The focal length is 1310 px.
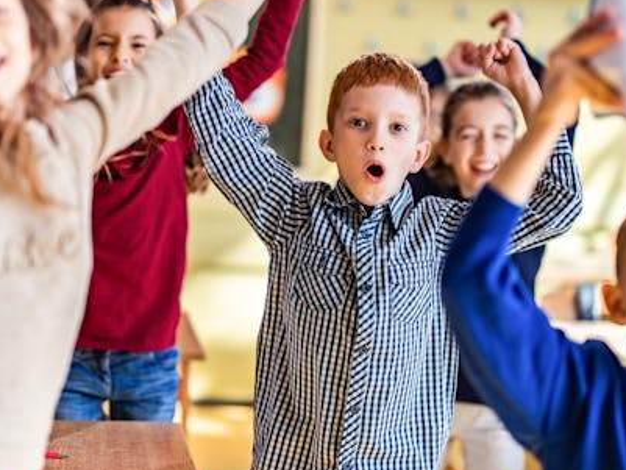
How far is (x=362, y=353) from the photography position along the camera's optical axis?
188 centimetres

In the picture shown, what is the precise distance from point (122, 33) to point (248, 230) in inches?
115

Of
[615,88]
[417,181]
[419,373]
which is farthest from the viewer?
[417,181]

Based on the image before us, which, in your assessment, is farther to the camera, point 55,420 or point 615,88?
point 55,420

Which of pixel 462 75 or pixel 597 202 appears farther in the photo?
pixel 597 202

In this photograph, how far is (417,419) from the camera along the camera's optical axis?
6.33 feet

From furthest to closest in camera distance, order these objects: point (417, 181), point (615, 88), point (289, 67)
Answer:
point (289, 67)
point (417, 181)
point (615, 88)

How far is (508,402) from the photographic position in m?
1.36

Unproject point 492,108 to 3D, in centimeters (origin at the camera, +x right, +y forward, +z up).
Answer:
(42, 304, 29)

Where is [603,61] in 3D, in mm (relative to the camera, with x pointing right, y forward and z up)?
(269, 1214, 161)

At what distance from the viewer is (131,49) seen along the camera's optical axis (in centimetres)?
253

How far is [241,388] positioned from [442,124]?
8.54ft

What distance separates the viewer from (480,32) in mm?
5485

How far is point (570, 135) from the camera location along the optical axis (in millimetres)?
2042

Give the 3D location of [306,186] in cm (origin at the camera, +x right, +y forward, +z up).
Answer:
(-1, 198, 7)

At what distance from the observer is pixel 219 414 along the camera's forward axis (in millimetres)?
5364

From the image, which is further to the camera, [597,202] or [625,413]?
[597,202]

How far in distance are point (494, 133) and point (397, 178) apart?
3.69 feet

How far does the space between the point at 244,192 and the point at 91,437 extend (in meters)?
0.48

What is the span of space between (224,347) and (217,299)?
210mm

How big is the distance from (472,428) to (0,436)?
6.52 feet

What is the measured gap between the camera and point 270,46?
7.69ft

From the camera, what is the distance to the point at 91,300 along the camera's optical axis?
261 cm
